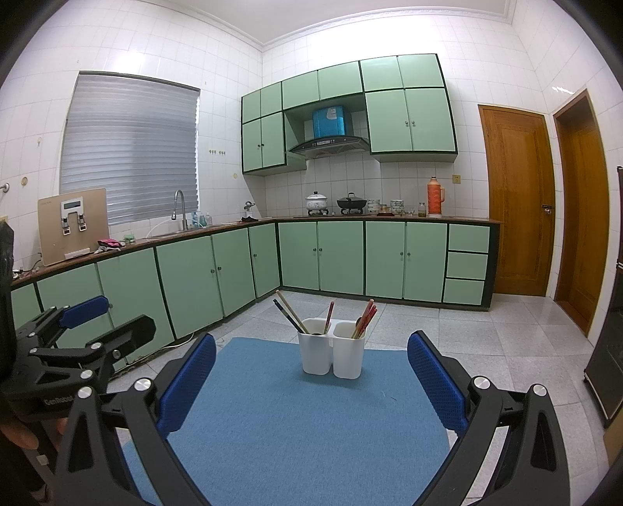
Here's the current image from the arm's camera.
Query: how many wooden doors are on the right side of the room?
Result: There are two wooden doors.
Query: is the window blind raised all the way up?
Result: No, it's lowered.
Query: Please tell me the depth of the brown counter at (389,216) as seen from the camera. Give it in metres. Reply in plain English.
Result: 1.91 meters or so.
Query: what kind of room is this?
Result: It's a kitchen with white tiled walls and green cabinets.
Query: Distance from point (454,319) to the brown counter at (389,216), in metres? Reply in plain English.
Result: approx 1.01 meters
Query: How far is point (157,176) away from the white utensil holder at (337,351), in metres? Reply in plain English.
Result: That's roughly 2.09 meters.
